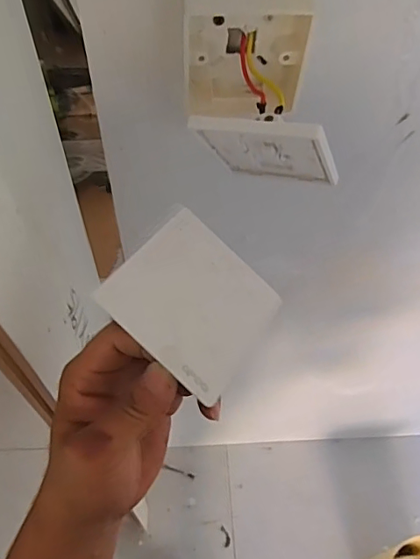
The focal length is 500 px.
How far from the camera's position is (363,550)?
4.539 feet

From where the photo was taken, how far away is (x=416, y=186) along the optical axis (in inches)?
51.62

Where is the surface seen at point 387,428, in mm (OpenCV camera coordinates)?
(522, 441, 1496)

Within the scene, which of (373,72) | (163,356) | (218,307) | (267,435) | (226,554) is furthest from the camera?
(267,435)

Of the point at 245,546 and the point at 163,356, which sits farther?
the point at 245,546

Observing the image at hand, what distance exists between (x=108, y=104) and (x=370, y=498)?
139.3 centimetres

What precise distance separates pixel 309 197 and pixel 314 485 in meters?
0.820

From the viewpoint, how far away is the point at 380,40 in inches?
14.85

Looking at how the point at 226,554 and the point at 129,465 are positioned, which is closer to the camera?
the point at 129,465

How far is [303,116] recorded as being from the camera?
0.435 metres

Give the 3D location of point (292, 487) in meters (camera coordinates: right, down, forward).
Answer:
(0.235, 0.595, 1.445)

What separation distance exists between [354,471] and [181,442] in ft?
1.665

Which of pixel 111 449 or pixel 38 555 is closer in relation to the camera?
pixel 111 449

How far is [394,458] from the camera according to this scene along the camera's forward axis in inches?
57.79

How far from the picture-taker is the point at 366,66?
395 millimetres

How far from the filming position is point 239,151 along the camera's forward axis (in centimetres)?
35.1

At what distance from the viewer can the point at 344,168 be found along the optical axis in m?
1.264

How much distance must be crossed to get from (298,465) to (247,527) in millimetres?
223

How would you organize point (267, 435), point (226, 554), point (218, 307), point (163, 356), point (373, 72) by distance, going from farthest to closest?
point (267, 435)
point (226, 554)
point (373, 72)
point (218, 307)
point (163, 356)

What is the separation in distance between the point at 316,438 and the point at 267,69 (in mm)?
1303

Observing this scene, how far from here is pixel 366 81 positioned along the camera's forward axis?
40.8 cm

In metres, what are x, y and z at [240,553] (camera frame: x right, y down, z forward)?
(0.082, 0.734, 1.353)

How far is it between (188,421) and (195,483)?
17.0 cm
